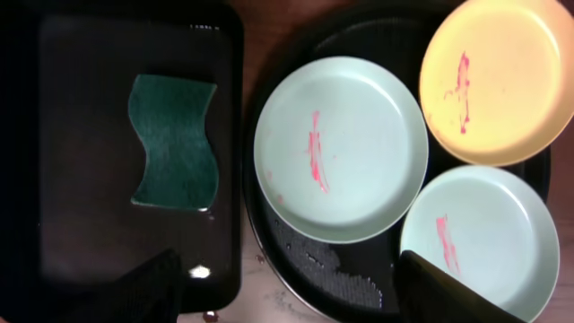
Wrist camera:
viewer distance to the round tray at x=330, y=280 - 31 cm
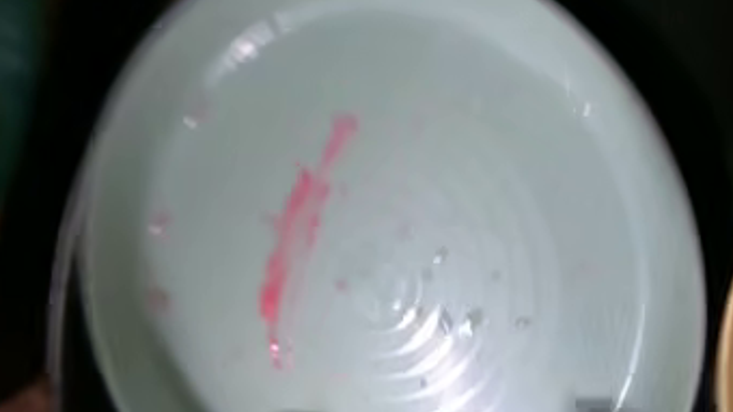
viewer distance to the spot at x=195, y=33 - 20 cm
